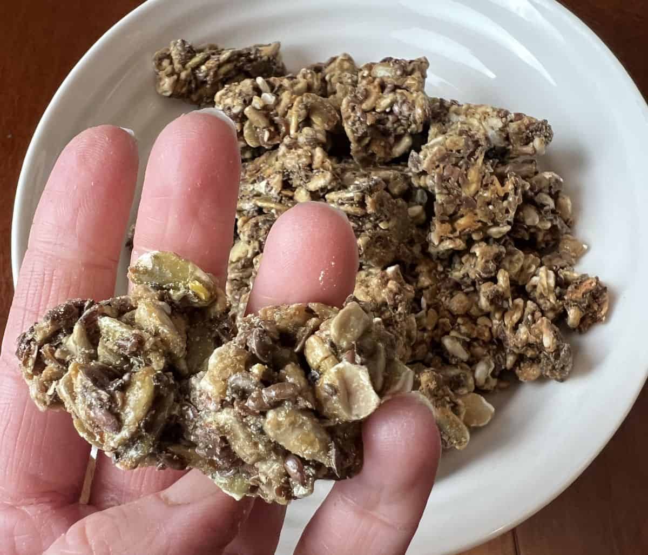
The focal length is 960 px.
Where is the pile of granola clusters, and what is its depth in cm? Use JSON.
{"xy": [407, 213], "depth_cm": 24.0}
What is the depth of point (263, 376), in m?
0.166
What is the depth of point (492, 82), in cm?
26.4
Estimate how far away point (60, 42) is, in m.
0.301
